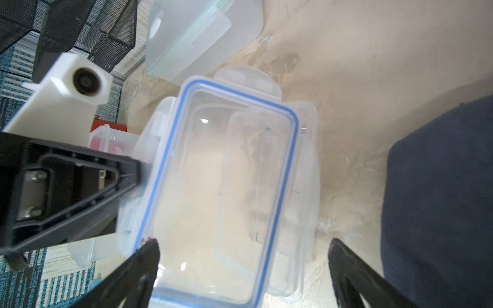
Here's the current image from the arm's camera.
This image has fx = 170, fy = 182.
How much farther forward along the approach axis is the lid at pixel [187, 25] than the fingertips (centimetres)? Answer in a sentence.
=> Projected onto the approach axis, the distance from the fingertips to the lid at pixel [187, 25] comes to 19 cm.
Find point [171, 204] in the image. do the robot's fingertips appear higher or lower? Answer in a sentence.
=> The robot's fingertips are lower in the image.
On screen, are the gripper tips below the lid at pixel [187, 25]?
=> Yes.
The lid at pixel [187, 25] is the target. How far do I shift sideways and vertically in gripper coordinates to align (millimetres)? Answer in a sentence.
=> To center the lid at pixel [187, 25] on the tool axis, the gripper moves 69 mm left and 123 mm up.
